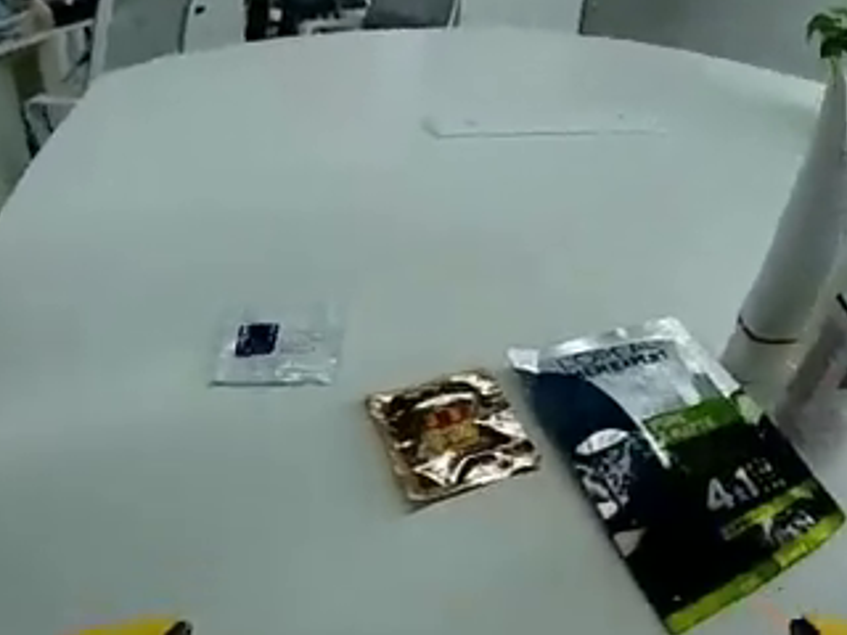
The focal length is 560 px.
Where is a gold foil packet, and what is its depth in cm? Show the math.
Location: (456, 435)
Opposite edges: (391, 452), (511, 412)
Size in the image = √((511 - 391)² + (452 - 412)²) = 126 px
Real size ≈ 5.9 cm
Depth = focal length × real size / size in the image = 560 × 5.9 / 126 = 26.2 cm
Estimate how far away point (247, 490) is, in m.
0.218
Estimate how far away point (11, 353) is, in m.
0.252
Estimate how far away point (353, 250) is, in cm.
34.6
